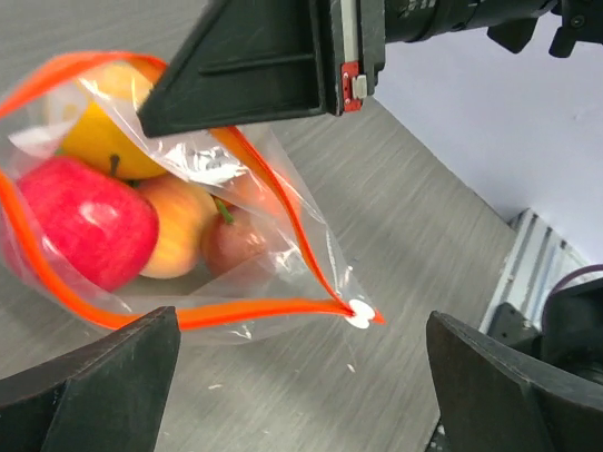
Is it false that the red-orange zip strip sits left of the photo's centre?
no

For 'the gripper does not have the red apple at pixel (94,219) on its ___ side' to be inaccurate in the camera view, which word goes in the blank, left or right?
left

If the gripper must avoid moving toward the red-orange zip strip, should it shift left or right in the camera image?
right

Cropping in from just one edge, from which edge, bottom or top, would the red-orange zip strip survive longer than the red apple?
bottom

To retreat from the red apple, should a gripper at the image's centre head right or left in the picture?
right

If the photo were read like a map with north at the top, which of the red apple or the red-orange zip strip would be further south?
the red apple

